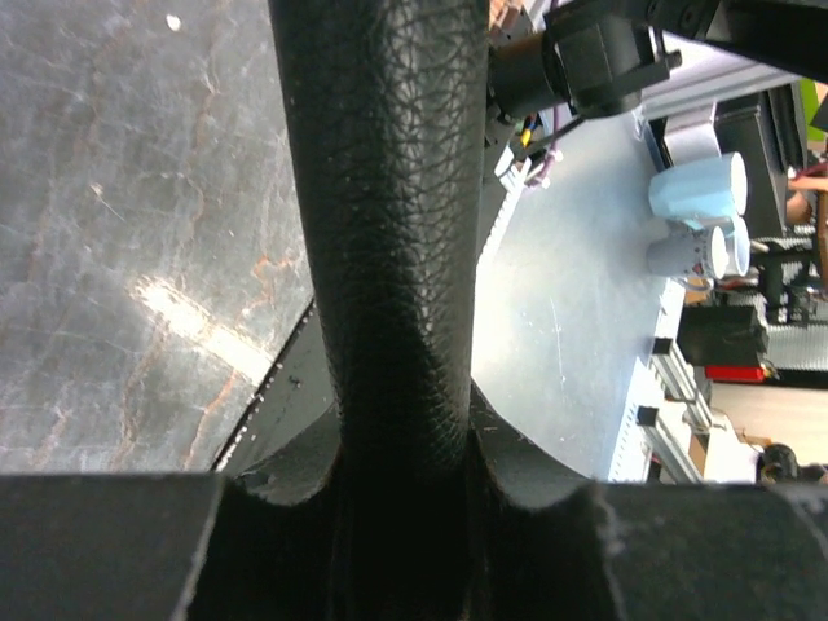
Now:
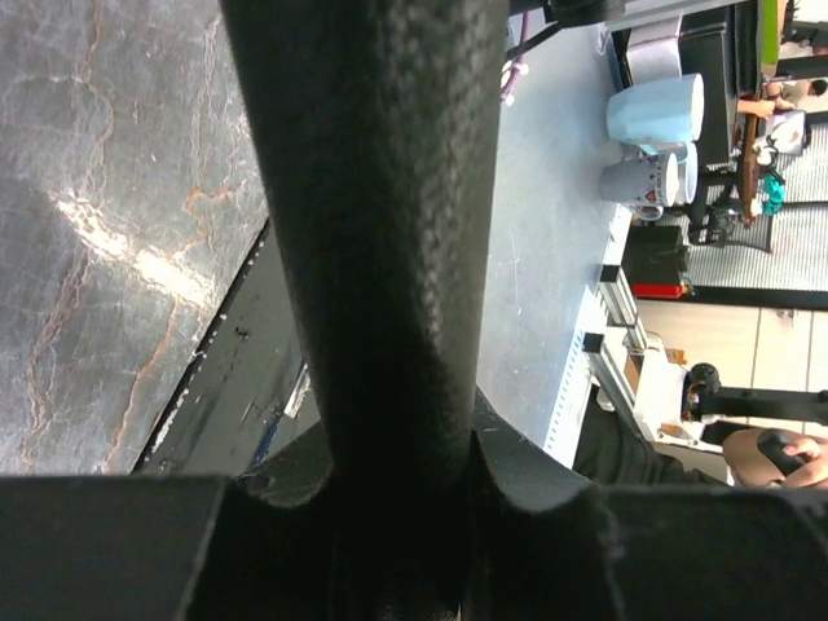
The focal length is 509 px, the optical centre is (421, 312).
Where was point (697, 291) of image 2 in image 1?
[782, 375]
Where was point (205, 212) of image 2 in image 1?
[269, 277]
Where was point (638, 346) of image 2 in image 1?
[702, 423]
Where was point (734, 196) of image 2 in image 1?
[813, 273]
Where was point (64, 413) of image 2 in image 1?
[145, 437]
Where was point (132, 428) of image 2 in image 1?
[197, 457]
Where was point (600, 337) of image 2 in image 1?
[655, 410]
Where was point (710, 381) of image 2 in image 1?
[787, 463]
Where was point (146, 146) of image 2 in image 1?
[226, 224]
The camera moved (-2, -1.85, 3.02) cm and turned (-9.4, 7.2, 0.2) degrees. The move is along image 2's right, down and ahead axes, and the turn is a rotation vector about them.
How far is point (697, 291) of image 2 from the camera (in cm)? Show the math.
In image 1: (782, 375)
Lens distortion: small
Without the rotation = (782, 375) rotated by (9.4, -7.2, -0.2) degrees = (691, 288)
Disparity in x = 691 − 697 = -6 px, too small to triangulate
Depth by eye ≈ 409.7 cm
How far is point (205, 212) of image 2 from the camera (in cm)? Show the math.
In image 1: (269, 277)
Lens distortion: small
Without the rotation = (269, 277) rotated by (9.4, -7.2, -0.2) degrees = (191, 188)
Disparity in y = 188 − 212 = -24 px
Pixels from centre = 188 − 312 = -124 px
Depth = (focal length × move down − pixels from centre × move ahead) ÷ disparity = (509 × (-1.85) − (-124) × 3.02) ÷ (-24) = (-941.65 − (-374.48)) ÷ (-24) = -567.17 ÷ (-24) = 23.6 cm
